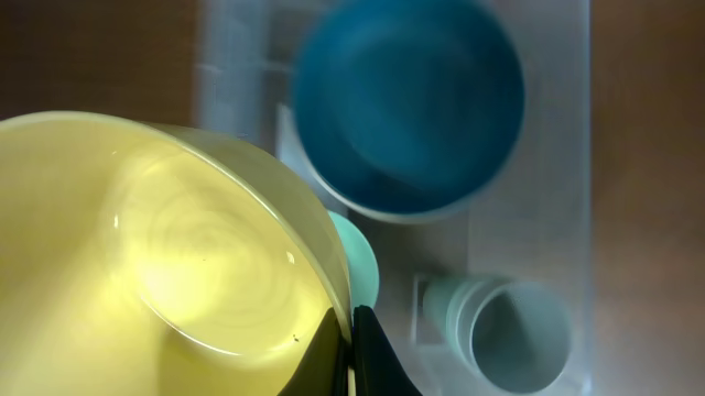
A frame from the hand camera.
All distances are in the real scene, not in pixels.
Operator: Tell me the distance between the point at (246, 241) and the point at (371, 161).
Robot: roughly 24.1 centimetres
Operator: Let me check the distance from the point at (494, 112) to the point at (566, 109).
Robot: Estimated: 14.5 centimetres.
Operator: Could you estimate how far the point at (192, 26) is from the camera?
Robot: Around 36.0 centimetres.
